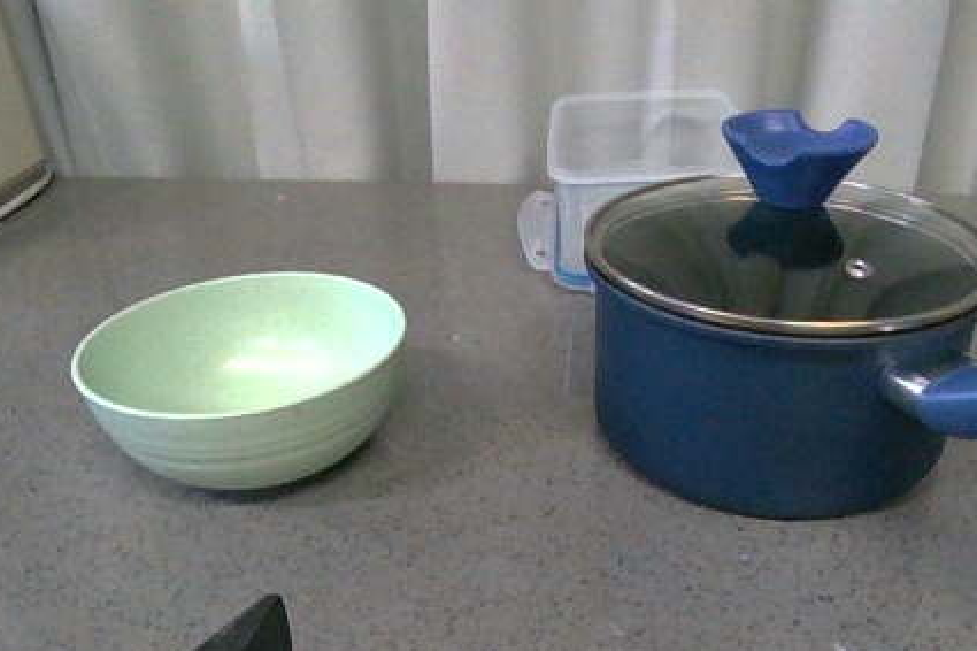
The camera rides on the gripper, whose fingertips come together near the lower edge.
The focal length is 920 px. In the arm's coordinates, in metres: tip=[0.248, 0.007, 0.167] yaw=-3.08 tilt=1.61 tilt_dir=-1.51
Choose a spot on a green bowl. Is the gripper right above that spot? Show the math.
Green bowl: pixel (247, 380)
Going straight down, the gripper lands: below the image
Offset right in the image ≈ -0.170 m
Offset up in the image ≈ 0.321 m
Image right, in the arm's axes = (cos(yaw), sin(yaw)) = (cos(-3.08), sin(-3.08)) = (-0.998, -0.062)
Image up, in the arm's axes = (-sin(yaw), cos(yaw)) = (0.062, -0.998)
Move = offset right · image right + offset up · image up = -0.170 · (-0.998, -0.062) + 0.321 · (0.062, -0.998) = (0.190, -0.310) m
Goal = tip + move = (0.248, 0.007) + (0.190, -0.310) = (0.438, -0.303) m
Length of the move = √(0.190² + (-0.310)²) = 0.364 m
Lined up (within 0.02 m)? 0.364 ≥ 0.02, so no
